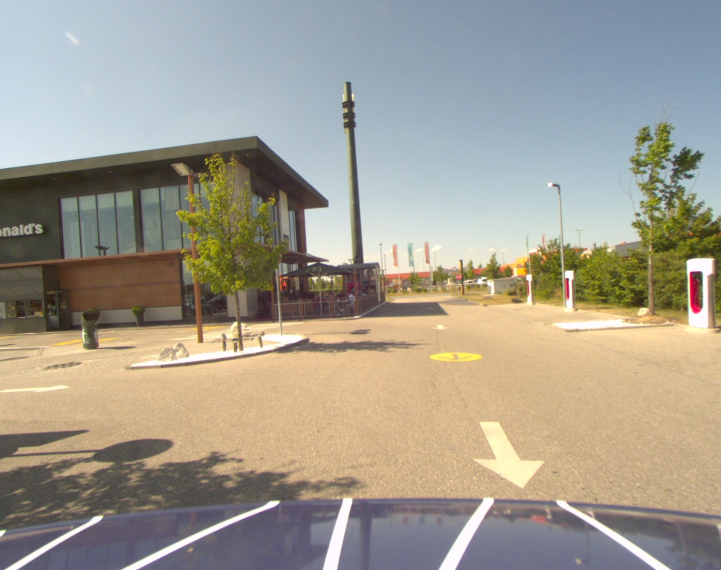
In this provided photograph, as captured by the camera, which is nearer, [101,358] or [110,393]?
[110,393]

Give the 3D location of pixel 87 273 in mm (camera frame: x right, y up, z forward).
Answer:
(-15961, 682, 23827)

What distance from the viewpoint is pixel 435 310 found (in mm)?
25803

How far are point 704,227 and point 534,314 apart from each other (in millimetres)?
9606

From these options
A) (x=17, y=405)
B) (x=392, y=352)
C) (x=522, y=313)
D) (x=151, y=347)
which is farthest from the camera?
(x=522, y=313)

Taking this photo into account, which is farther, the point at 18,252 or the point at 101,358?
the point at 18,252

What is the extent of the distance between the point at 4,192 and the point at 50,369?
2025 cm

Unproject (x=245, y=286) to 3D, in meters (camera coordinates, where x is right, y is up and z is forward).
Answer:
(-2.90, -0.04, 10.33)

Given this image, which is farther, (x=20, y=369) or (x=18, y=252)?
(x=18, y=252)

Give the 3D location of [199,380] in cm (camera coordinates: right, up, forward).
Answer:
(-316, -186, 801)

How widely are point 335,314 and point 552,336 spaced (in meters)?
12.6

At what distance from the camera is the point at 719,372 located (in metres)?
7.16

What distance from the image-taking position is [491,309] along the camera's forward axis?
25.6m

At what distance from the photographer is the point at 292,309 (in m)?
22.3

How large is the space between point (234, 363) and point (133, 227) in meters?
17.9

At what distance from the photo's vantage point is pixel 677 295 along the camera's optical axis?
15.3 m

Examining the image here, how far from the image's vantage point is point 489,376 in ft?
24.1

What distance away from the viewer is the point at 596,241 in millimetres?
71291

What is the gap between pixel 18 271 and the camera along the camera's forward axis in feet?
75.9

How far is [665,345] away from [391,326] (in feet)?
29.9

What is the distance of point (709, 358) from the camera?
819cm

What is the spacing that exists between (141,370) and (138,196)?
56.6 feet

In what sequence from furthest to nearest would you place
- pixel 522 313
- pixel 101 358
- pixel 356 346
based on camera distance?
1. pixel 522 313
2. pixel 101 358
3. pixel 356 346
